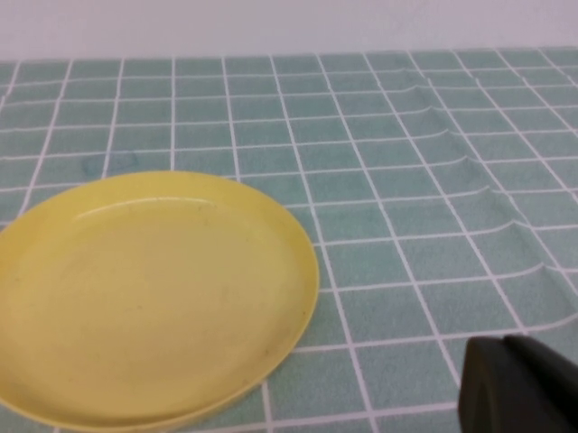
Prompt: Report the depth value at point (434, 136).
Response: 43.1 centimetres

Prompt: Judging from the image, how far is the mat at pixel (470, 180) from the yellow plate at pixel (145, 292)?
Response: 23.7 centimetres

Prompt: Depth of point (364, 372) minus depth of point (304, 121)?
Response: -17.0 centimetres

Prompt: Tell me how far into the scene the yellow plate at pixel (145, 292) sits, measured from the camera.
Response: 30.0 centimetres

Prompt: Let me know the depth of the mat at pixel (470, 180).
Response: 39.0 centimetres

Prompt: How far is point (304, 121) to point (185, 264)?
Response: 17.8 centimetres

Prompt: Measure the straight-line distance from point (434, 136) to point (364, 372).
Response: 23.0 centimetres

